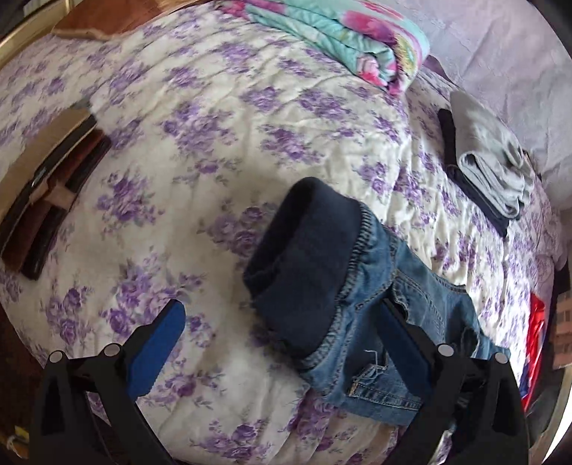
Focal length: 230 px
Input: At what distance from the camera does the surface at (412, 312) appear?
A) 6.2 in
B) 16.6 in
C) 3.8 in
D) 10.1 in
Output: A
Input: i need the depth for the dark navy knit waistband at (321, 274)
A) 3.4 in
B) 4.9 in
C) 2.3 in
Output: B
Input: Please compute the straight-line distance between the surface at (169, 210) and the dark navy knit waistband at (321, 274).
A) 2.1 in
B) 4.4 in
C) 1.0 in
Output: B
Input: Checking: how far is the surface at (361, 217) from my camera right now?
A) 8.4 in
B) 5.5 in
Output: B
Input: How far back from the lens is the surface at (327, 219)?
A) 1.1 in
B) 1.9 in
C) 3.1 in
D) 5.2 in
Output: D
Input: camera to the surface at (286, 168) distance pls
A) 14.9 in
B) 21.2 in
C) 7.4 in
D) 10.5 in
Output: C
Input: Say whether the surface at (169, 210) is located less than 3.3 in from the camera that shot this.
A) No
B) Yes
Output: A
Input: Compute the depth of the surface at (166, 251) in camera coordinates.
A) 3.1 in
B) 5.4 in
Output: B
